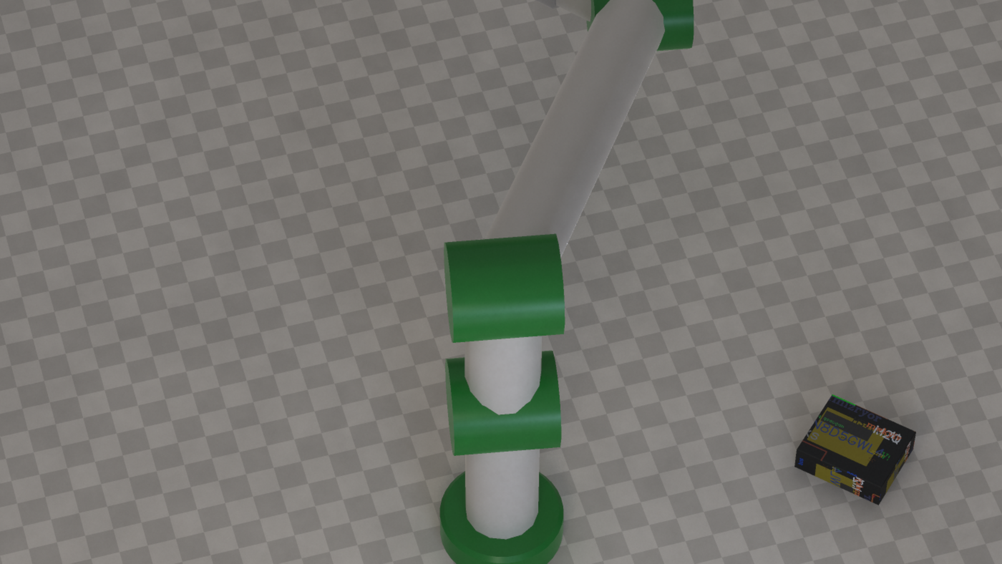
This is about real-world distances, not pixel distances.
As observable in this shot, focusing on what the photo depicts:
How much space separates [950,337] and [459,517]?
20.13 inches

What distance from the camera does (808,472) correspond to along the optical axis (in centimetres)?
320.1

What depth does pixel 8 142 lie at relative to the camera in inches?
135.59

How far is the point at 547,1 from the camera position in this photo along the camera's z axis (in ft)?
10.726

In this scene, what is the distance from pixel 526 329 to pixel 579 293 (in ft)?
1.532

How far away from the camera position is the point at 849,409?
3214 millimetres

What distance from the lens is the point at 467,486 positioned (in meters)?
3.087

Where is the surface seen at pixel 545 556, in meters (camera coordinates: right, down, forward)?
(0.039, 0.242, 3.123)

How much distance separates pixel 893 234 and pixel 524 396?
1.859ft

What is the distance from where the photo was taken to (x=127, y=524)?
3.164 meters

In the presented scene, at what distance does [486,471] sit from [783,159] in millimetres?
564

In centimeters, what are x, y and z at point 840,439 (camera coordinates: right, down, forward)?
(30.6, 14.2, 319.2)

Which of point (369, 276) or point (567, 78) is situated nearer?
point (567, 78)

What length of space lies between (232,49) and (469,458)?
652 millimetres

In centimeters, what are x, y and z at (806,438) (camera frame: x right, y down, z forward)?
(27.5, 14.1, 319.3)

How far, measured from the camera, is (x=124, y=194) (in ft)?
11.166

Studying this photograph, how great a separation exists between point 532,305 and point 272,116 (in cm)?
68.8

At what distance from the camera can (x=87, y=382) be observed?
10.704ft

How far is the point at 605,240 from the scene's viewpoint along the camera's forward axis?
337.1 cm
